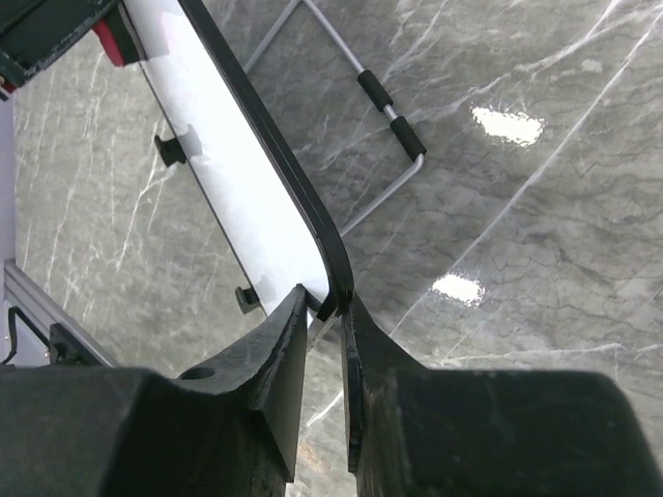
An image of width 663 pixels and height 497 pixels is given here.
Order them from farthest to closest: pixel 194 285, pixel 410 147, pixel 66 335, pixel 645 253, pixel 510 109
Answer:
pixel 66 335
pixel 194 285
pixel 410 147
pixel 510 109
pixel 645 253

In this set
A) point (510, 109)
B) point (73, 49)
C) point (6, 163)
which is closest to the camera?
point (510, 109)

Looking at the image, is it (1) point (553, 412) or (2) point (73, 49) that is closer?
(1) point (553, 412)

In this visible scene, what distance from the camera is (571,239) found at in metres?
0.202

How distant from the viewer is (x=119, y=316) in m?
0.476

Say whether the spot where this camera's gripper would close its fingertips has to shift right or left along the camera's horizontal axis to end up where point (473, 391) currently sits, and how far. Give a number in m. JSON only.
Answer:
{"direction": "right", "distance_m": 0.016}

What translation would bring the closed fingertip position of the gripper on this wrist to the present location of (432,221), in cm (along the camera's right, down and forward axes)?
(6.0, -3.4, 9.3)

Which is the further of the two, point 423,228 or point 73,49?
point 73,49

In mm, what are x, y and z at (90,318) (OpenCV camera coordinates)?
(-322, 93, 521)

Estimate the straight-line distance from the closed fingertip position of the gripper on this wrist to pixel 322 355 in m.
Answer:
0.167

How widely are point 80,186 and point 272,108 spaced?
1.085ft

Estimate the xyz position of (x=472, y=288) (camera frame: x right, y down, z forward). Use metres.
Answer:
(0.076, 0.024, 0.234)

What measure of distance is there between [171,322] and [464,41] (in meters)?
0.363

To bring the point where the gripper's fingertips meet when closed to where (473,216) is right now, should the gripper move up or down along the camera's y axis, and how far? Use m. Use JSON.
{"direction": "up", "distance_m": 0.035}

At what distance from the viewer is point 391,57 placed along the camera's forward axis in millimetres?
245

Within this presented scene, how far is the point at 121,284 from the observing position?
463 mm

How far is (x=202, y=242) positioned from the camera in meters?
0.369

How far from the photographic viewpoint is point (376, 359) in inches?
3.21

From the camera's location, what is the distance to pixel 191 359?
403 millimetres

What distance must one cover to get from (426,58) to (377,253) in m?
0.120

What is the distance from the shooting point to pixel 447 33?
22.5 centimetres

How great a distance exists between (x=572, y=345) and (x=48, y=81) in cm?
63.0

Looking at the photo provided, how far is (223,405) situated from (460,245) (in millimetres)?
208

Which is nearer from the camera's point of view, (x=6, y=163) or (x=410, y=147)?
(x=410, y=147)

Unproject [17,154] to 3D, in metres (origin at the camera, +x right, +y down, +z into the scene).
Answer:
(-0.476, -0.135, 0.593)

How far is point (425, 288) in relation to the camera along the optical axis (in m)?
0.250

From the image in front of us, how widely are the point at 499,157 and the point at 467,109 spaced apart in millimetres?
33
